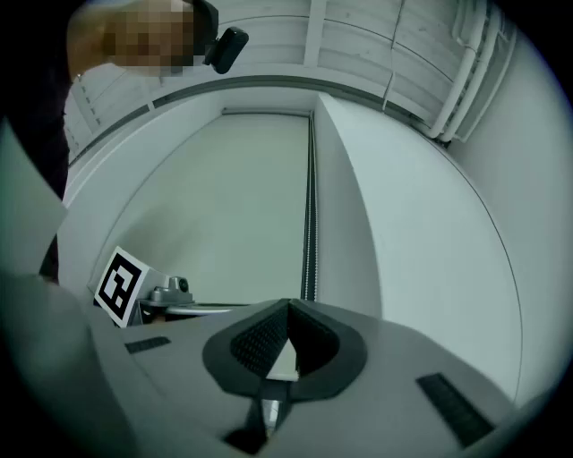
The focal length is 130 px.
### In three-dimensional space, how far apart are the blind near x=225, y=196 and pixel x=243, y=112? No need to be exact.
925mm or so.

### Which is the far one, pixel x=356, y=155 or the blind near x=225, y=196?
The blind near x=225, y=196 lies farther out.

### Would pixel x=243, y=112 be more than 500mm from the camera in this shot? Reply YES or NO.
YES.

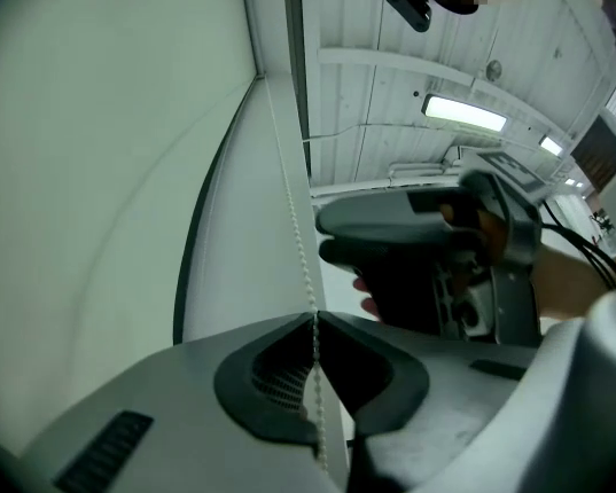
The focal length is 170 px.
### In three-dimensional space, how far apart are pixel x=283, y=212 and pixel x=224, y=147? No need to be exact.
318mm or so.

### Which is the far one, pixel x=224, y=147 or pixel x=347, y=155?
Pixel x=347, y=155 lies farther out.

### Would pixel x=328, y=172 be more than 4000mm from the camera in this shot? Reply YES or NO.
NO.

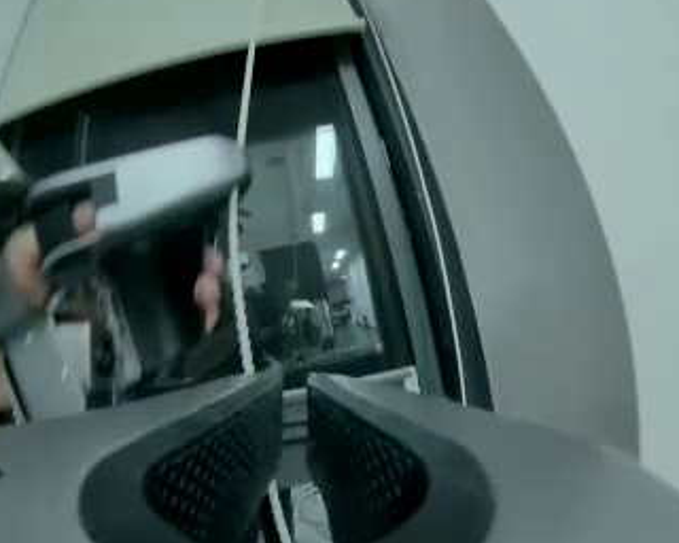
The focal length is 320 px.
### In three-dimensional space, how far apart are pixel x=298, y=378 and pixel x=302, y=136? No need to be exact.
370mm or so.

### Which is the far one, pixel x=298, y=378 or pixel x=39, y=217?
Pixel x=298, y=378 lies farther out.

### Would pixel x=357, y=302 be more than 1000mm from the camera in this shot? Reply YES or NO.
NO.

